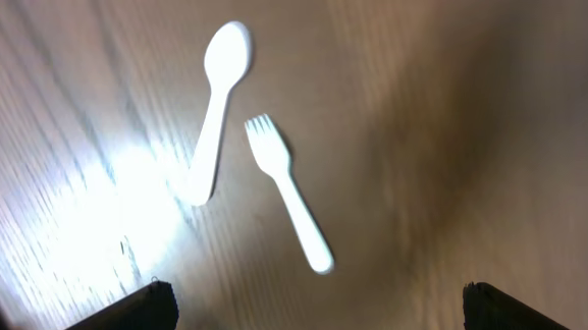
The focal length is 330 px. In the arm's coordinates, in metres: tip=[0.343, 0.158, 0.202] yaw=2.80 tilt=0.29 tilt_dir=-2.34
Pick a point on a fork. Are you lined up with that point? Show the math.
Fork: pixel (269, 149)
Spot straight below the gripper: (286, 176)
Offset right in the picture ~ -0.015 m
Offset up in the picture ~ 0.024 m
Picture right, in the arm's axes = (cos(yaw), sin(yaw)) = (cos(2.80), sin(2.80)) = (-0.942, 0.335)
Picture up, in the arm's axes = (-sin(yaw), cos(yaw)) = (-0.335, -0.942)
Move = offset right * picture right + offset up * picture up = -0.015 * (-0.942, 0.335) + 0.024 * (-0.335, -0.942) = (0.006, -0.028) m
Goal = tip + move = (0.343, 0.158) + (0.006, -0.028) = (0.349, 0.130) m
Length of the move = sqrt(0.006**2 + (-0.028)**2) = 0.029 m
Lined up (within 0.02 m)? 0.029 >= 0.02, so no
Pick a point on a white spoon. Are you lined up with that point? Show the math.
White spoon: pixel (228, 54)
Spot straight below the gripper: (286, 176)
Offset right in the picture ~ -0.049 m
Offset up in the picture ~ 0.104 m
Picture right, in the arm's axes = (cos(yaw), sin(yaw)) = (cos(2.80), sin(2.80)) = (-0.942, 0.335)
Picture up, in the arm's axes = (-sin(yaw), cos(yaw)) = (-0.335, -0.942)
Move = offset right * picture right + offset up * picture up = -0.049 * (-0.942, 0.335) + 0.104 * (-0.335, -0.942) = (0.011, -0.114) m
Goal = tip + move = (0.343, 0.158) + (0.011, -0.114) = (0.354, 0.044) m
Length of the move = sqrt(0.011**2 + (-0.114)**2) = 0.115 m
Lined up (within 0.02 m)? 0.115 >= 0.02, so no
